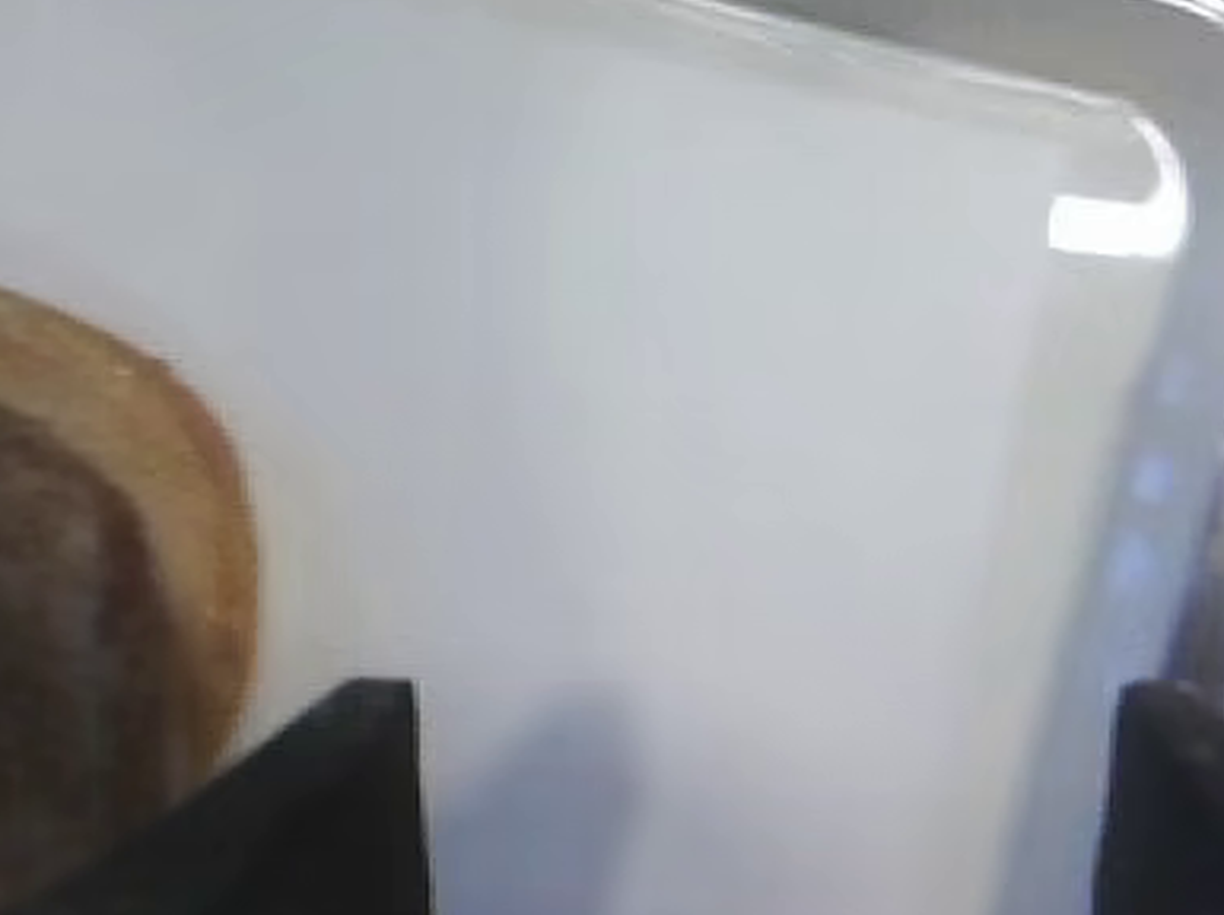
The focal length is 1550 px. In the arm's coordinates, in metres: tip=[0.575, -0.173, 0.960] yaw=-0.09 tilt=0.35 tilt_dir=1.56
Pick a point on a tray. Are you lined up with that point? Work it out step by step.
Tray: pixel (707, 306)
Where the gripper would land: (788, 614)
Offset right in the image ~ -0.013 m
Offset up in the image ~ 0.049 m
Image right, in the arm's axes = (cos(yaw), sin(yaw)) = (cos(-0.09), sin(-0.09)) = (0.996, -0.090)
Image up, in the arm's axes = (-sin(yaw), cos(yaw)) = (0.090, 0.996)
Move = offset right * image right + offset up * image up = -0.013 * (0.996, -0.090) + 0.049 * (0.090, 0.996) = (-0.009, 0.050) m
Goal = tip + move = (0.575, -0.173) + (-0.009, 0.050) = (0.566, -0.123) m
Length of the move = sqrt((-0.009)**2 + 0.050**2) = 0.051 m
Lined up (within 0.02 m)? 0.051 >= 0.02, so no
